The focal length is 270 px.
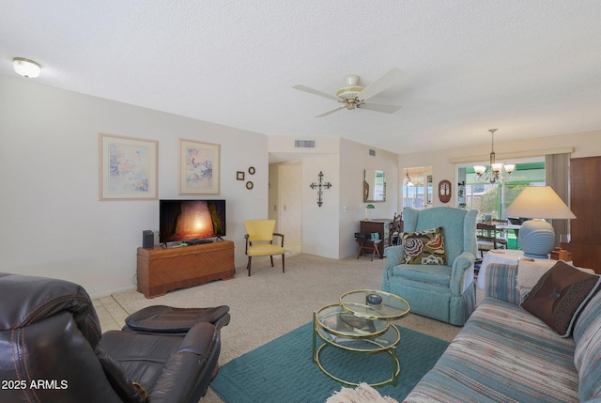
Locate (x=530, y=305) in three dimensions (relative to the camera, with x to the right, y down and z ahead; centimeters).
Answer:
(161, 73, 191)

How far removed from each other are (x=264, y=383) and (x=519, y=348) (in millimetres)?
1544

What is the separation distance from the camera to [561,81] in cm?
284

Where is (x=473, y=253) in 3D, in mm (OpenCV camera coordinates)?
(1905, 568, 2998)

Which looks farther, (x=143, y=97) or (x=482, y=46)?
(x=143, y=97)

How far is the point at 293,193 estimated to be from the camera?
6555mm

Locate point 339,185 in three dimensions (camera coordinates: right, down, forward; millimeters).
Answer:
(787, -322, 5504)

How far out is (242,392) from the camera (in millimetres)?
1757

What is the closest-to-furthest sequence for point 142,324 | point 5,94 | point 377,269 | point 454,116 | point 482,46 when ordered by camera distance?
point 142,324, point 482,46, point 5,94, point 454,116, point 377,269

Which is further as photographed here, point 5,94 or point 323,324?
point 5,94

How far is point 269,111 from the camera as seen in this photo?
3844 mm

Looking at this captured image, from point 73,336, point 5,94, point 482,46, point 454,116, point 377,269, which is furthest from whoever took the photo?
point 377,269

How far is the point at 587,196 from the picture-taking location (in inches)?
158

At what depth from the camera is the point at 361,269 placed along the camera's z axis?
4.79 meters

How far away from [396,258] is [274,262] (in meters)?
2.69

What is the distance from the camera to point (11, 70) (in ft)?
8.88

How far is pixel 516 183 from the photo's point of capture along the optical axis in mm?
6473

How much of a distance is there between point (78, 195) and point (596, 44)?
5282mm

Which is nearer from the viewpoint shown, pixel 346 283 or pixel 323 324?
pixel 323 324

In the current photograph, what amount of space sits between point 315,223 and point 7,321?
5423mm

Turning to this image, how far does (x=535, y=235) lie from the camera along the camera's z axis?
270 centimetres

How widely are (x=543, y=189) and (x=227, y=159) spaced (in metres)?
4.24

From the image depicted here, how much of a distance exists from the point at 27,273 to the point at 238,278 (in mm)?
2405
